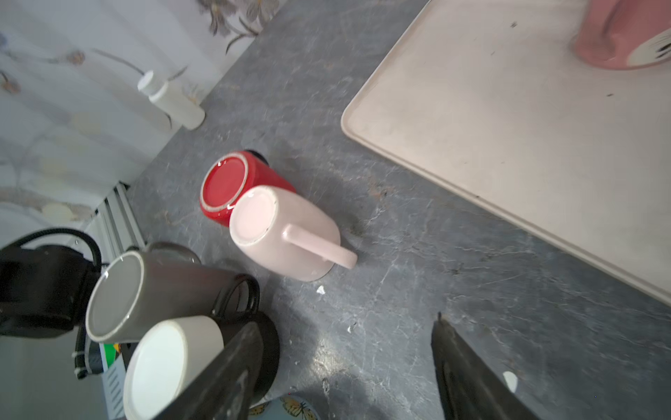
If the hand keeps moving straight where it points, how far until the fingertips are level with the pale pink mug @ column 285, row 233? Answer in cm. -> 10.6
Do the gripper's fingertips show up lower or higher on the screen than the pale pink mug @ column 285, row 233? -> lower
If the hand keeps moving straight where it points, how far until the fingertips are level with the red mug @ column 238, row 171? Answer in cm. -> 19.1
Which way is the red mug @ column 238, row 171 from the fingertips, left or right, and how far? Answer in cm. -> left: 11.5
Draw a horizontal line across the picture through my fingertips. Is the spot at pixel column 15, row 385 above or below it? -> below
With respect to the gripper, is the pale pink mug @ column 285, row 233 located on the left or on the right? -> left
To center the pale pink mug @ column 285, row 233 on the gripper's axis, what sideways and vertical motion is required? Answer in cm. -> left: 4.8, then down: 2.5
